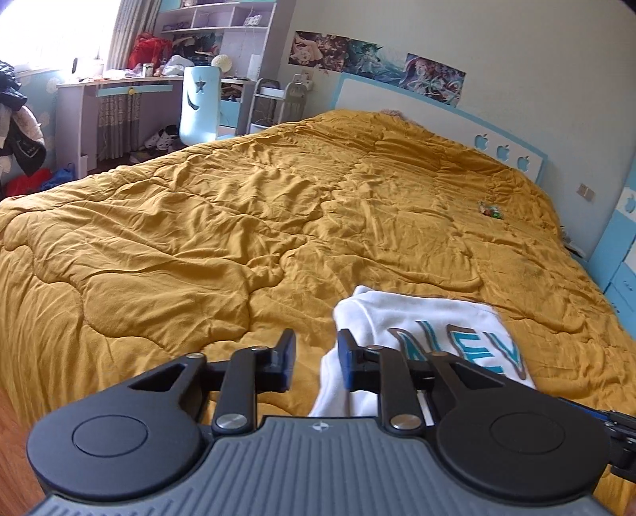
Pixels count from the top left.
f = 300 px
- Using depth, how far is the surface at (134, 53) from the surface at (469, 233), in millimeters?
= 2616
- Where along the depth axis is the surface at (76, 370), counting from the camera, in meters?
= 0.160
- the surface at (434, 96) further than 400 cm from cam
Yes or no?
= No.
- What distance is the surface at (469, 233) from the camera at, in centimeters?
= 75.4
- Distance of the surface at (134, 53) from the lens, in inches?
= 61.4
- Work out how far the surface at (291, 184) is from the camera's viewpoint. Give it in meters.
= 0.666
